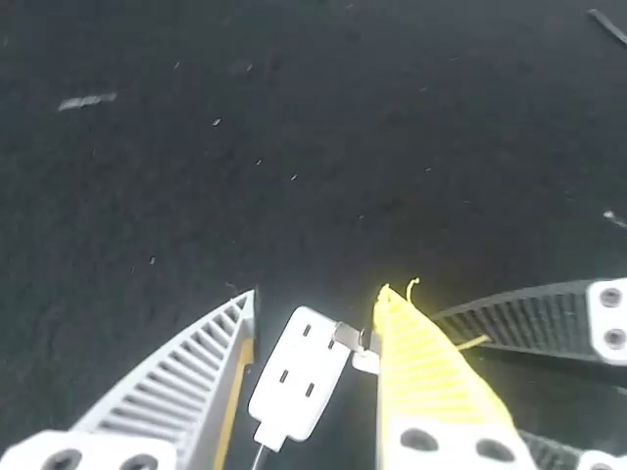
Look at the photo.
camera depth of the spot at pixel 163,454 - 0.068 m.
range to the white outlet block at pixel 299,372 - 0.184 m.
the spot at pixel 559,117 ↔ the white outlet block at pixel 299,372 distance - 0.258 m.
